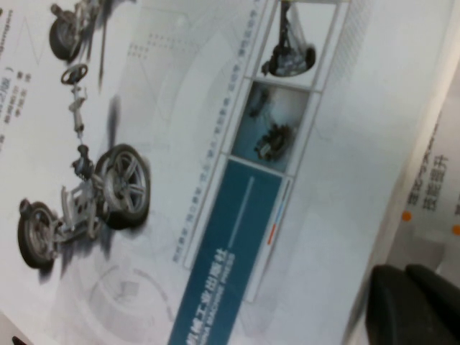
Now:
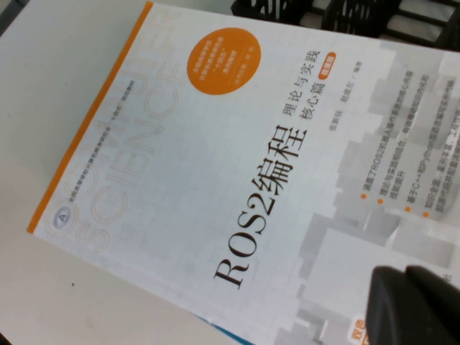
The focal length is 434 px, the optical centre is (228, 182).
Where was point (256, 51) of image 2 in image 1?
out of view
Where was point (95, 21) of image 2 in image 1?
out of view
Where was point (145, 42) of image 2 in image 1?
out of view
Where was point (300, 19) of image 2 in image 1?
out of view
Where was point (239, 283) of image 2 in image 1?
out of view
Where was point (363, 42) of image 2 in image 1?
out of view
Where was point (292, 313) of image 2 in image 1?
out of view
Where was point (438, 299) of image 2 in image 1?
on the gripper
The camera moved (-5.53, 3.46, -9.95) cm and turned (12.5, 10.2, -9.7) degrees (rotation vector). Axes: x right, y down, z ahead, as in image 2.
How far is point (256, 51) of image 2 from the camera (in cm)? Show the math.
Match in image 1: out of view, so can't triangulate
Depth by eye: about 28.7 cm
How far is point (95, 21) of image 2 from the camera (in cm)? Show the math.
Match in image 1: out of view, so can't triangulate
Depth by eye: about 52.8 cm
